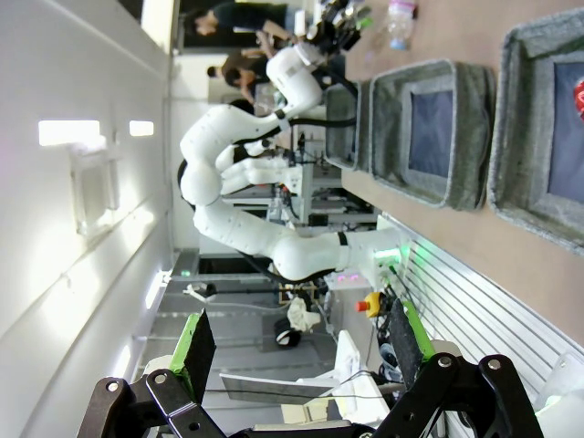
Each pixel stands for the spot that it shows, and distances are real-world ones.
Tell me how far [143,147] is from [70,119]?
2.043 m

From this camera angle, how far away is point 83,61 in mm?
2438

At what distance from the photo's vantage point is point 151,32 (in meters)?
4.804

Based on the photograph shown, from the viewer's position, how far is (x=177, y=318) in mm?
4194

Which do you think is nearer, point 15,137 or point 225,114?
point 225,114

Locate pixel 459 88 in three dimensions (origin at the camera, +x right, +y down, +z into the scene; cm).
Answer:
(22.7, -18.6, 38.3)

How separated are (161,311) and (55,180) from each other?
2.680 metres

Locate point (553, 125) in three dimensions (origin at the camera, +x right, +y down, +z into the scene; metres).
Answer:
(0.308, -0.119, 0.291)

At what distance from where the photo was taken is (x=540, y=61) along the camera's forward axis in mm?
283

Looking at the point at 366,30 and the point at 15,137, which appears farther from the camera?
the point at 15,137

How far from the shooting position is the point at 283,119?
0.836 m

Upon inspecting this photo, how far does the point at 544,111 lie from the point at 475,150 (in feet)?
0.413

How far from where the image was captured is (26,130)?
5.483ft

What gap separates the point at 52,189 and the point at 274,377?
297.2 cm

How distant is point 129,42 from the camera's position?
11.835 ft

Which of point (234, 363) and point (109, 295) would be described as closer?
point (109, 295)

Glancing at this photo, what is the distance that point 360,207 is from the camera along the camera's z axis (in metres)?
2.805

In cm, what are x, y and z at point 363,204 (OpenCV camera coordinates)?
(62.5, -19.0, 282.4)

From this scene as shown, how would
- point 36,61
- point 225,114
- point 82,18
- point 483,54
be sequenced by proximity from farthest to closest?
1. point 82,18
2. point 36,61
3. point 225,114
4. point 483,54

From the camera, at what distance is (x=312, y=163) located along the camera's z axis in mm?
2413

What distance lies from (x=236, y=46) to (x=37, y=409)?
6.118 m

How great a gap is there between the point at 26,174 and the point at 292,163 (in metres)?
1.961

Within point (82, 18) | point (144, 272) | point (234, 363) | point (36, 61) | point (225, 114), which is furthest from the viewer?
point (144, 272)
